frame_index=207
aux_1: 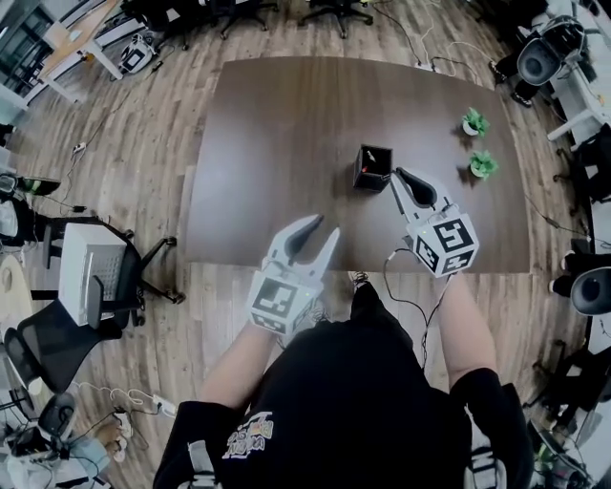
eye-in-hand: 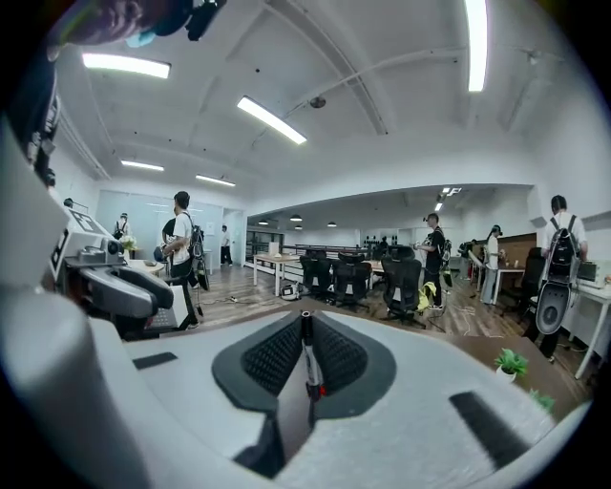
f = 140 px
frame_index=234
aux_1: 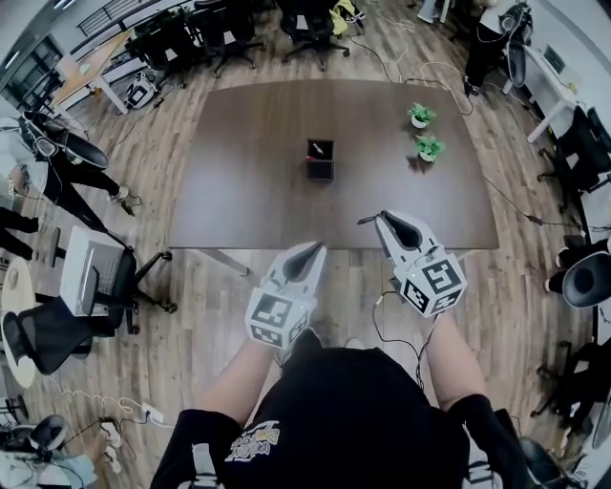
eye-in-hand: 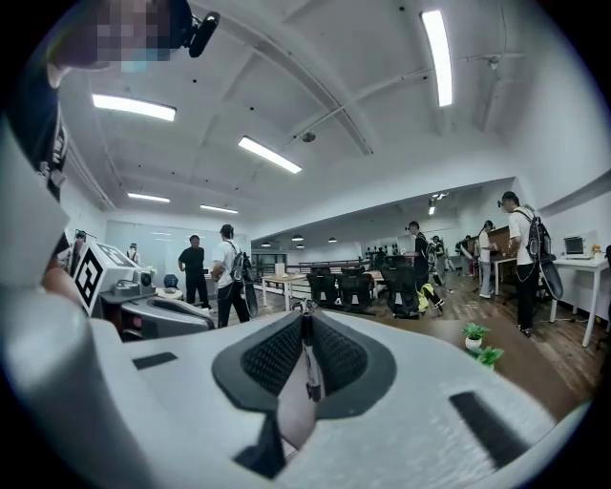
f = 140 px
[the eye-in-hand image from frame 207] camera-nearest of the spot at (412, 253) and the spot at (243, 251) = the spot at (412, 253)
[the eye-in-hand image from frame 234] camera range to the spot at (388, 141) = 2.43 m
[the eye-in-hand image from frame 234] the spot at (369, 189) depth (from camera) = 2.87 m
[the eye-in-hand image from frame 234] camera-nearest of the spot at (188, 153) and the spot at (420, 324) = the spot at (420, 324)
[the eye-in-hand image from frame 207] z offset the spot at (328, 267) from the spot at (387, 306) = 0.56 m
